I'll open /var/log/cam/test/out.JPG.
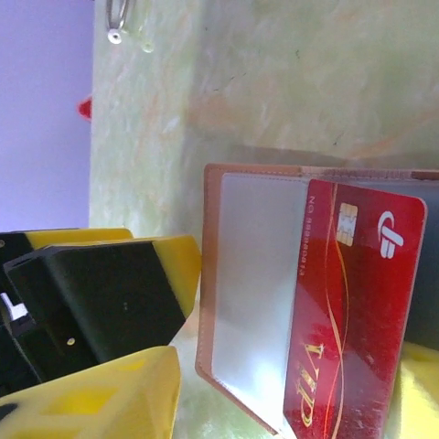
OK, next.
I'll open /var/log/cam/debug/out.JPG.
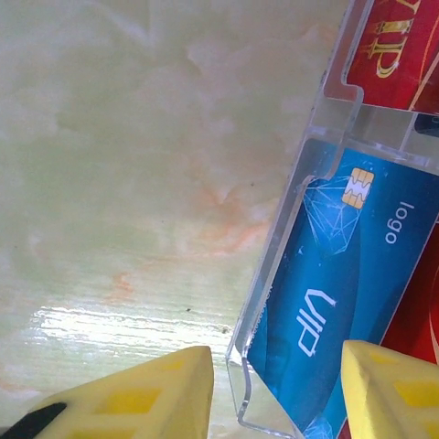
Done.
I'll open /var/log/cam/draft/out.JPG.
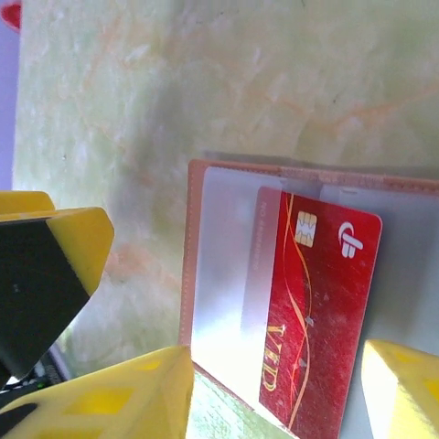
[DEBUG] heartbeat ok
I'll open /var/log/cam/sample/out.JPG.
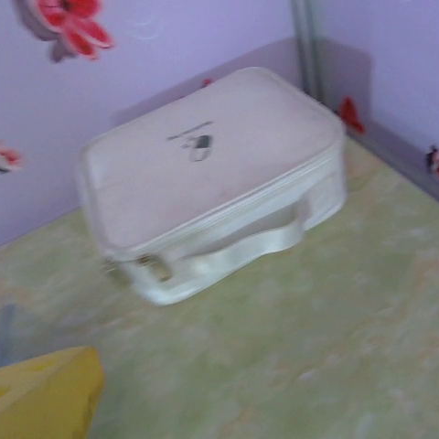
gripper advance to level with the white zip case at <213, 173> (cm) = 25
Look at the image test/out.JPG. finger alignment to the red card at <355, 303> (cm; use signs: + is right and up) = +2, +2
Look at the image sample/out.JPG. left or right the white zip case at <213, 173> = left
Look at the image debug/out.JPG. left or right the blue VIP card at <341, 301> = right
